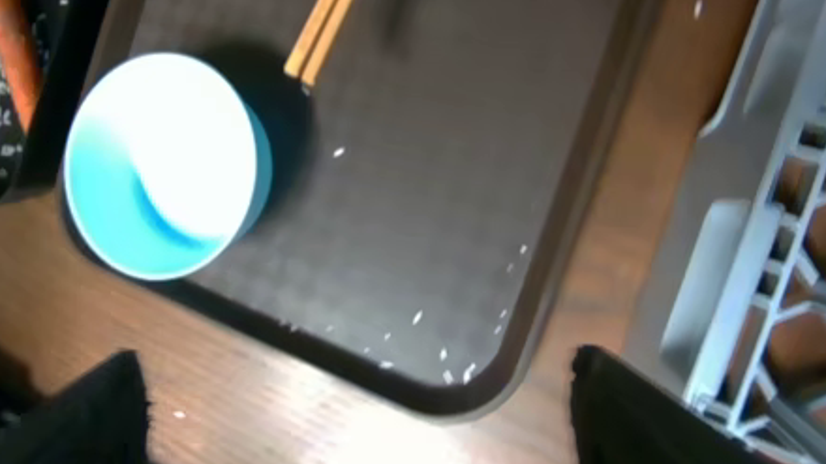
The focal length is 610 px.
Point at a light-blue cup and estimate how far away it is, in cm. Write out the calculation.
Pixel: (169, 151)
Endpoints: (81, 235), (239, 98)
Span in the image = sqrt((239 - 81)^2 + (235 - 98)^2) = 209 px
True span ≈ 11.7 cm
Distance = focal length * true span / span in the image = 610 * 11.7 / 209 = 34.1 cm
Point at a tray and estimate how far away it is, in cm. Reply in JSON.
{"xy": [391, 277], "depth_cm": 33.0}
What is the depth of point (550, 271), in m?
0.297
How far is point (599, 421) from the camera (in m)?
0.084
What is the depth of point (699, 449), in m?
0.063
